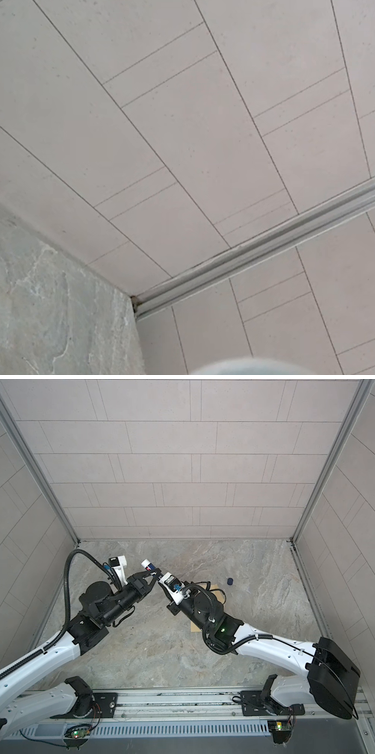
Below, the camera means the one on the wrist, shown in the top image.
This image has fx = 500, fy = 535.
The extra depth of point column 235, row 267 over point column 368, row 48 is 0.23 m.
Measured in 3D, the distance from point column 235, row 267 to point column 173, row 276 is 0.12 m.
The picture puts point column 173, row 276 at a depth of 0.92 m.
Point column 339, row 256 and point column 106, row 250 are 0.38 m apart.
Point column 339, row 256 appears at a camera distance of 0.82 m.
